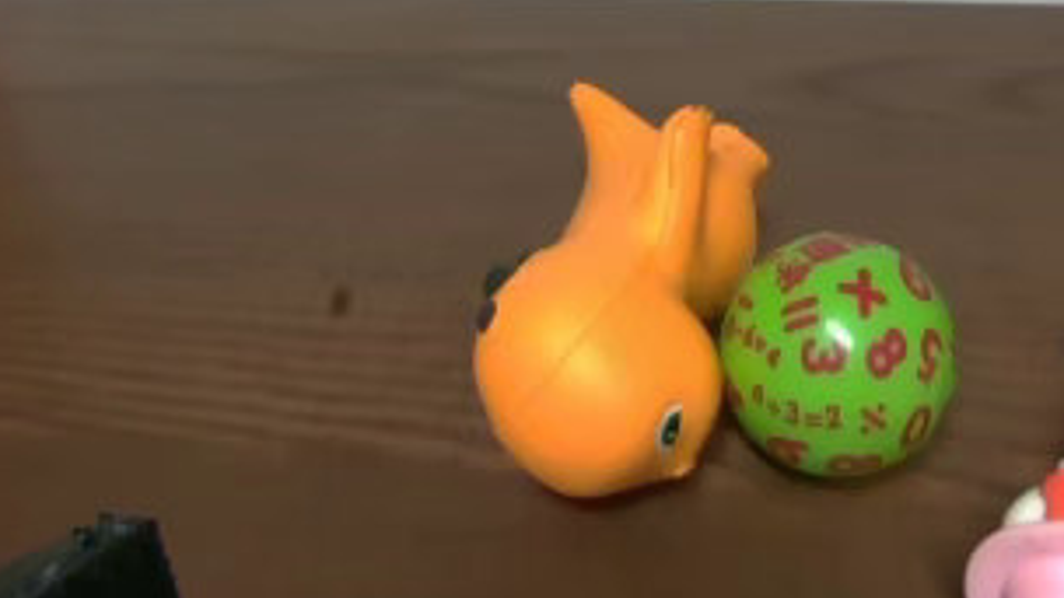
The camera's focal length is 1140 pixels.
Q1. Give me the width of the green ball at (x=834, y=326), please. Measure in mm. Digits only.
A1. 62

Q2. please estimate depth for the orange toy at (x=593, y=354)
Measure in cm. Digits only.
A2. 29.5

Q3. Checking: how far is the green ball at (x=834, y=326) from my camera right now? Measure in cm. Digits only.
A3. 29.6

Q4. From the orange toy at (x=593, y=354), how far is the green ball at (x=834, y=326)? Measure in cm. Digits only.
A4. 6.3

